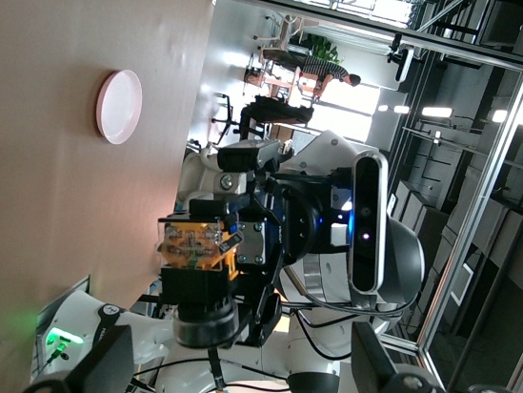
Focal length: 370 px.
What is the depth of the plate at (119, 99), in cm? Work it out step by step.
True size ≈ 18.3 cm
Opposite edges: (119, 71), (119, 143)
Apparent size = 143 − 71 = 72 px
Distance from the camera = focal length × true size ÷ apparent size = 370 × 18.3 ÷ 72 = 94.0 cm
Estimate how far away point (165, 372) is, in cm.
72.2
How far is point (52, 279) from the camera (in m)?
0.838
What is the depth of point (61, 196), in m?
0.789
